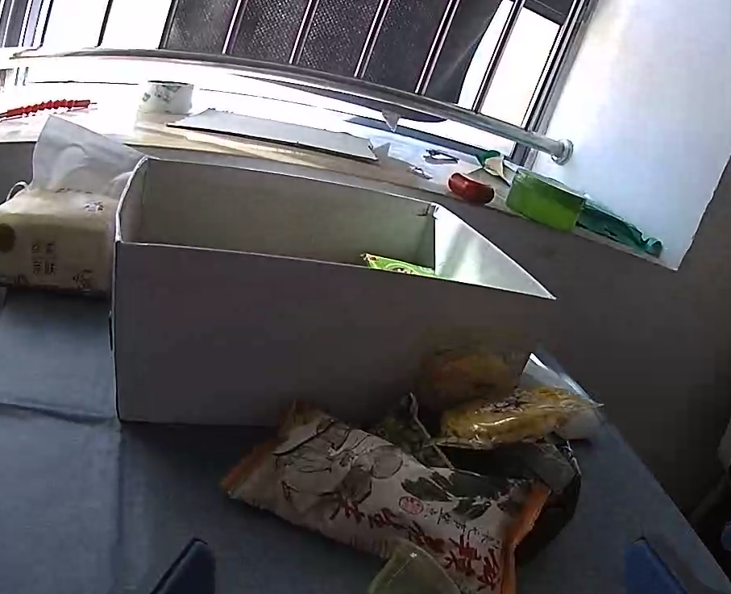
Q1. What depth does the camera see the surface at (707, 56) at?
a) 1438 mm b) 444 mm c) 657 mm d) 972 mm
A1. c

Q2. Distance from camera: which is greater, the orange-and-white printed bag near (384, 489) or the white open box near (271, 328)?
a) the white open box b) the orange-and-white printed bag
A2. a

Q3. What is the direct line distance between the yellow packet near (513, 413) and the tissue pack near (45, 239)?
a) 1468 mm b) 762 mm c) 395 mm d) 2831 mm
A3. c

